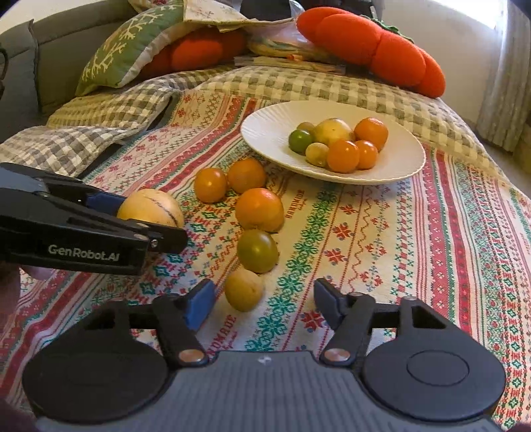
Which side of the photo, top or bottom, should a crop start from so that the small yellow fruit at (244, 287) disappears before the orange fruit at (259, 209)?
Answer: bottom
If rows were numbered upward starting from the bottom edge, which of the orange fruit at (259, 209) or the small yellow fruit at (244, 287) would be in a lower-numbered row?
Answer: the small yellow fruit
